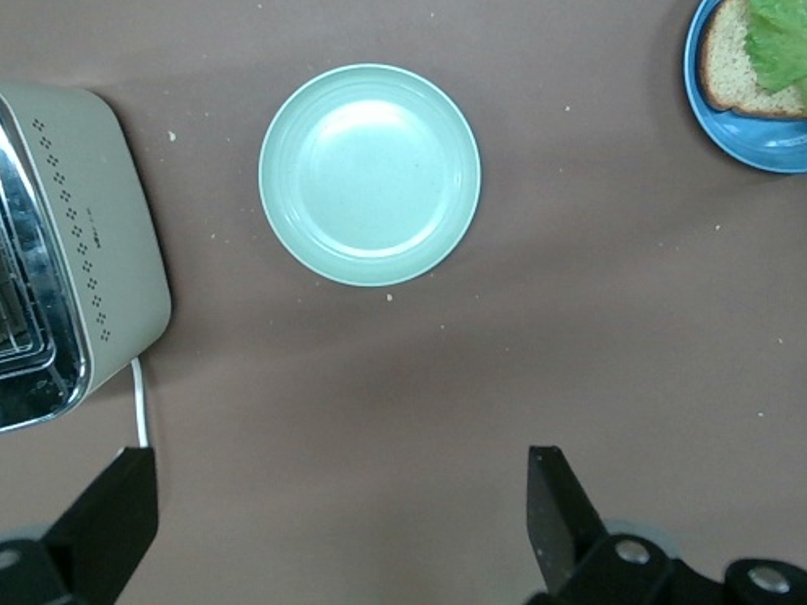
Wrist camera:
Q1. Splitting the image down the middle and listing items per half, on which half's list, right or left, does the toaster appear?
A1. left

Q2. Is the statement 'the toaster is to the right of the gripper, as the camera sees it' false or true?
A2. false

